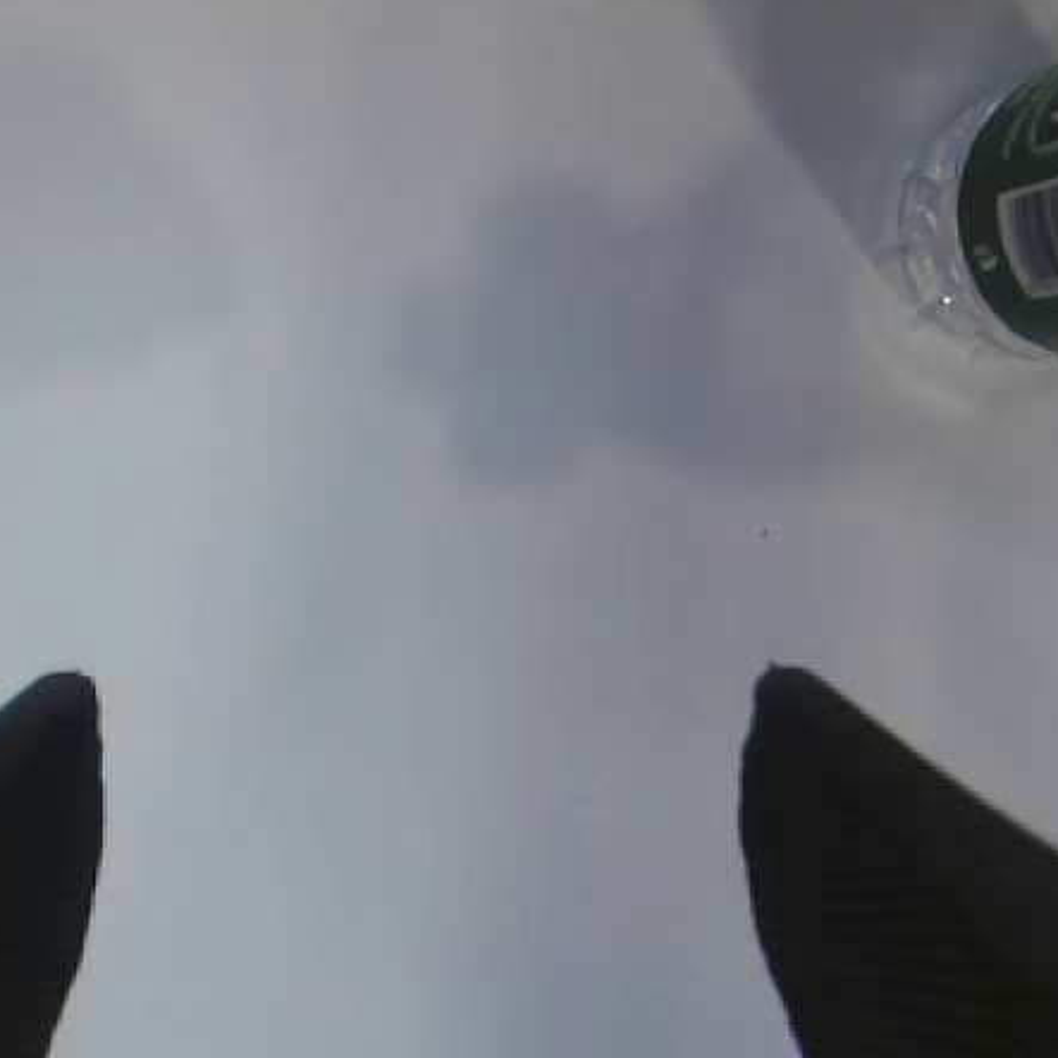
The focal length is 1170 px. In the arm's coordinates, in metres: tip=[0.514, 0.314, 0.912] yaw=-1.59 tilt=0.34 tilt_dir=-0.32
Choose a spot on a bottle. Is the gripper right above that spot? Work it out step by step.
Bottle: pixel (1035, 199)
Going straight down, the gripper lands at: (346, 566)
Gap right in the picture ≈ 0.120 m
Gap up in the picture ≈ 0.074 m
Picture right, in the arm's axes = (cos(yaw), sin(yaw)) = (cos(-1.59), sin(-1.59)) = (-0.019, -1.000)
Picture up, in the arm's axes = (-sin(yaw), cos(yaw)) = (1.000, -0.019)
Move = gap right · picture right + gap up · picture up = 0.120 · (-0.019, -1.000) + 0.074 · (1.000, -0.019) = (0.072, -0.121) m
New position = tip + move = (0.514, 0.314) + (0.072, -0.121) = (0.586, 0.193) m
Length of the move = √(0.072² + (-0.121)²) = 0.141 m
Lined up (within 0.02 m)? 0.141 ≥ 0.02, so no
